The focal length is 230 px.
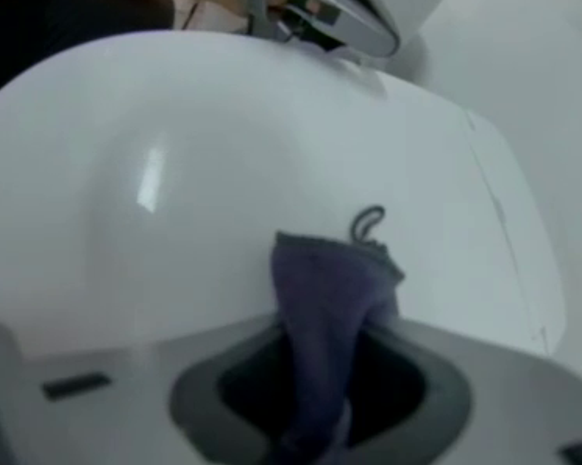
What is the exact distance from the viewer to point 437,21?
0.55m

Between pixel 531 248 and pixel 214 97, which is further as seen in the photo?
pixel 531 248

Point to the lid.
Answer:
(180, 164)

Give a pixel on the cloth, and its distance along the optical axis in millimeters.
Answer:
(326,336), 87 millimeters

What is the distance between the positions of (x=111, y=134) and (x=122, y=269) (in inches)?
2.92

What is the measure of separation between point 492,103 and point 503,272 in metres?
0.55

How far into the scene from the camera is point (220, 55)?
0.491 feet

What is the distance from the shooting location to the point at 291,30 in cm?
19.0

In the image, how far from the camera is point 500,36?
36.1 cm

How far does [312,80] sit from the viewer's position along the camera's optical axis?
0.574 feet

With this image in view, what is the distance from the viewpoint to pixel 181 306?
0.10m

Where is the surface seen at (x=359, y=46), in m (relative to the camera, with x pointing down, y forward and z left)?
(-0.165, 0.164, -0.058)

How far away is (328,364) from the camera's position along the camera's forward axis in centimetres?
8.4

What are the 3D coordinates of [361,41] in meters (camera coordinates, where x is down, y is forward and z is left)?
(-0.166, 0.159, -0.058)

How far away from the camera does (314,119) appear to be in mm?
162

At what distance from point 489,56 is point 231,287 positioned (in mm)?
828

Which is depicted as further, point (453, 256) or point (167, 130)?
point (453, 256)

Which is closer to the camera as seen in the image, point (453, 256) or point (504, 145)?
point (453, 256)

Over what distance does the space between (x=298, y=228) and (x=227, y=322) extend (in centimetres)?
6.1
